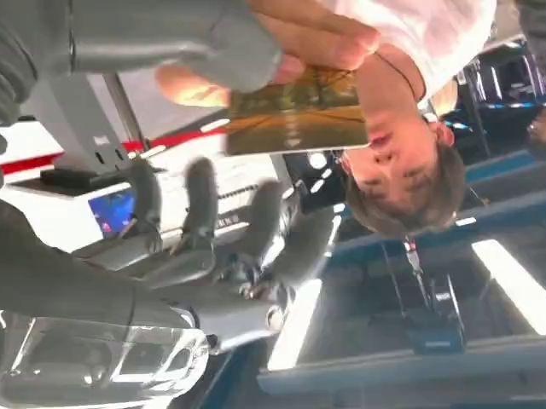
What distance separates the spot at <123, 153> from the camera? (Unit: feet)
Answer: Approx. 4.5 feet.
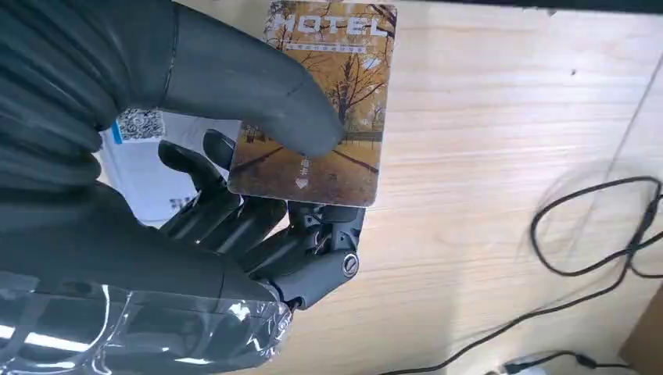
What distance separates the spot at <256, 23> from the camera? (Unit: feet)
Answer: Approx. 0.6 feet.
